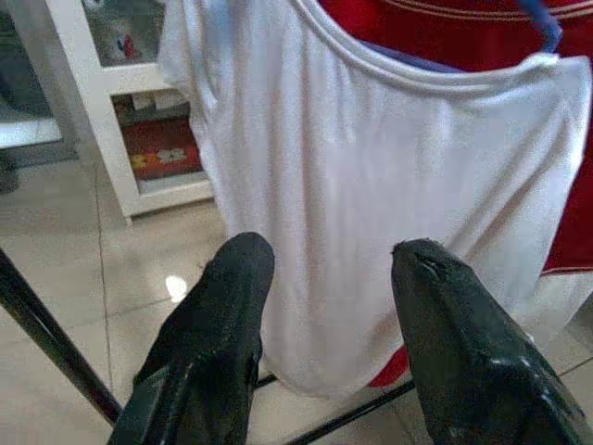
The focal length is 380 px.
- Please verify whether the lens is less than 500 mm from point (245, 50). (yes/no)
- yes
- Work out how far point (247, 286) is from the camera's viewpoint. Use mm.
- 76 mm
- Depth of point (102, 304) from the viewer (mm)?
- 930 mm
- Say the depth of point (190, 58). Use mm.
- 399 mm
- Could you check if point (268, 154) is closer to the camera than 200 mm? (yes/no)
- no
- Is point (474, 375) at less than 100 mm from the camera? (yes/no)
- yes
- Tell me how far into the scene point (481, 240) sits, measured from the camera. Use mm.
- 315 mm
- Give an estimate of the distance between point (245, 50) and point (474, 375). Use mm.
- 355 mm
